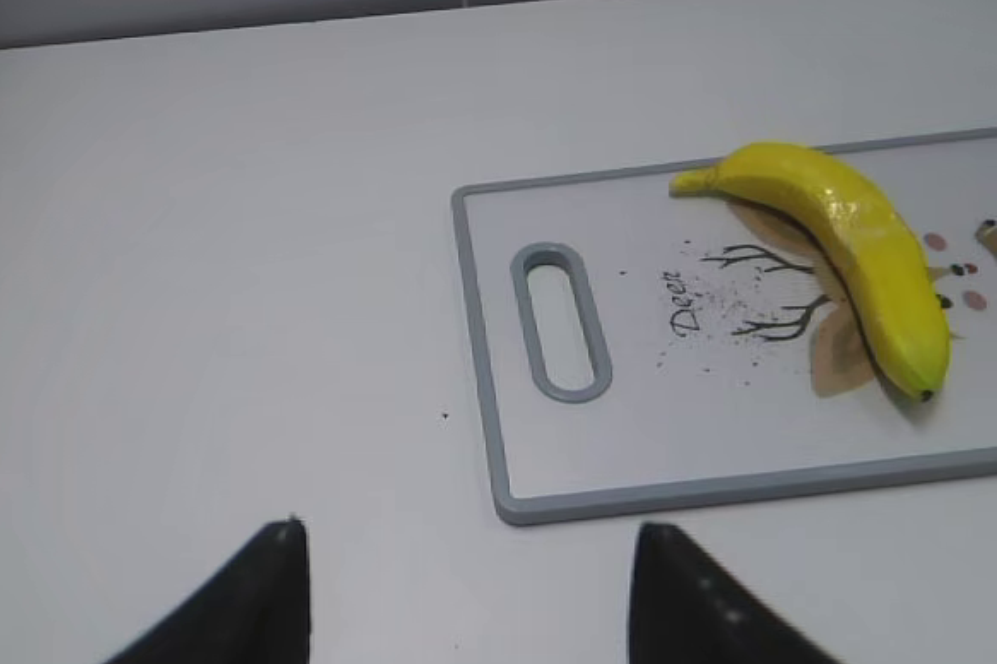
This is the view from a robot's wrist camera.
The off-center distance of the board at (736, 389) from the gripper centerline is 13.2 cm to the right.
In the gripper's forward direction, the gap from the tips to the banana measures 31.9 cm.
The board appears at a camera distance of 40.7 cm.
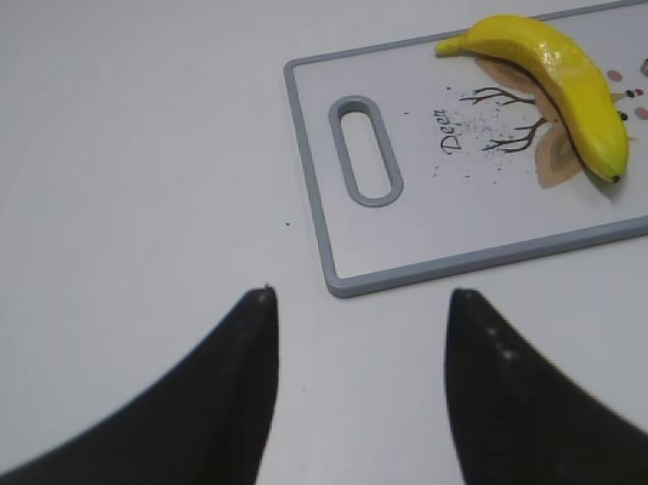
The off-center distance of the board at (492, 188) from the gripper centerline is 9.4 cm to the right.
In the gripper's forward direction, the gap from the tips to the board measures 28.5 cm.
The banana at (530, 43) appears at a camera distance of 46.4 cm.
